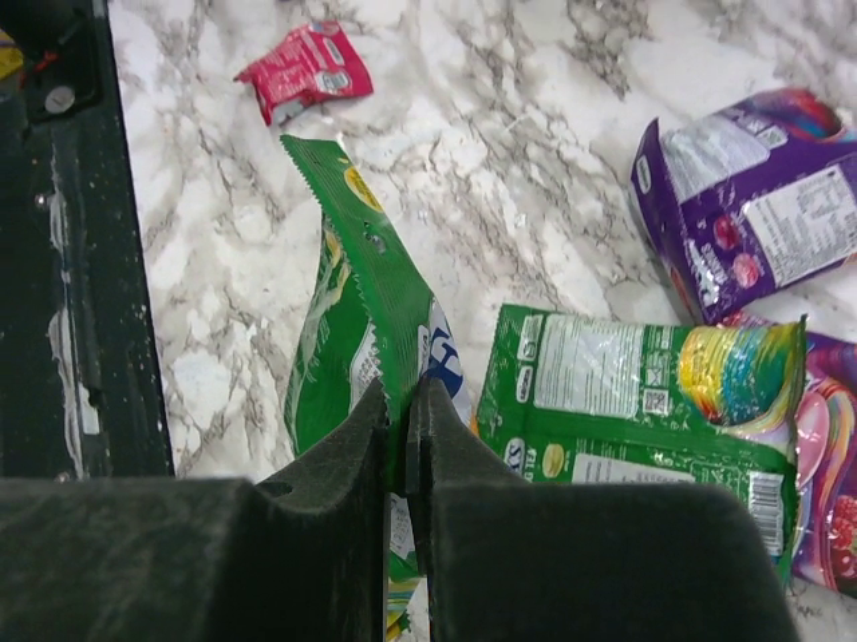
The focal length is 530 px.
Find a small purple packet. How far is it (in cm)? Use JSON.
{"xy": [745, 193], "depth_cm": 28.8}
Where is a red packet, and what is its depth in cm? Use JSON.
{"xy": [314, 67], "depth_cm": 41.1}
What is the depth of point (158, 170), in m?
0.432
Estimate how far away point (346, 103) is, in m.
0.415
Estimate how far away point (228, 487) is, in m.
0.034
